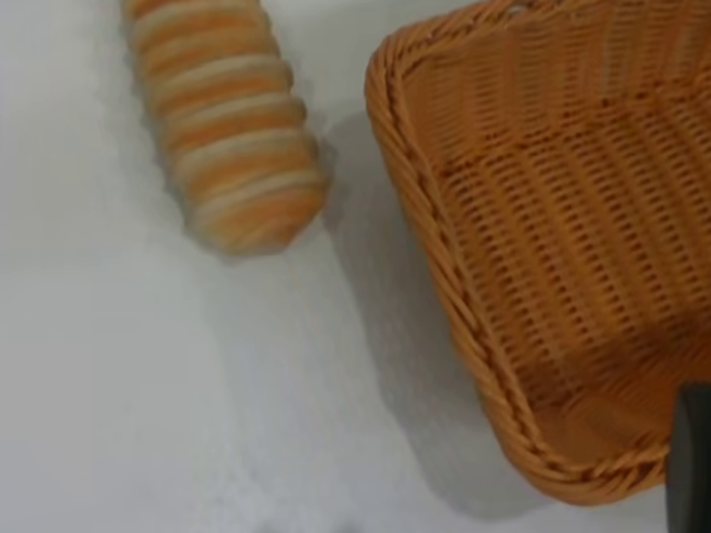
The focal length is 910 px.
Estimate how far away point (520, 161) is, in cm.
45.1
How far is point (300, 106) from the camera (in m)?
0.404
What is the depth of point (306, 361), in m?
0.395
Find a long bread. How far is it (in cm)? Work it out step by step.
Pixel: (221, 112)
Edge pixels: (148, 119), (292, 71)
Size in pixels = √((292 − 148)² + (119 − 71)²) = 152 px
True size ≈ 6.5 cm
Distance from the camera = focal length × true size / size in pixels = 910 × 6.5 / 152 = 38.9 cm
